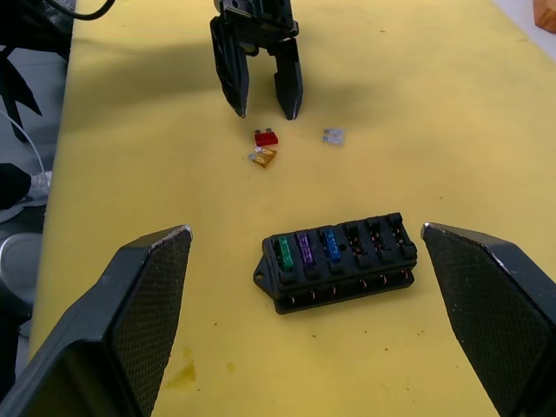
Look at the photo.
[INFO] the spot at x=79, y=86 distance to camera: 12.3 inches.
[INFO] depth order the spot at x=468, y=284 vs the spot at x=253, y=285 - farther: The spot at x=253, y=285.
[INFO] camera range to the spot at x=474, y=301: 3.1 inches.
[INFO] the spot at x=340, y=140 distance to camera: 11.6 inches.
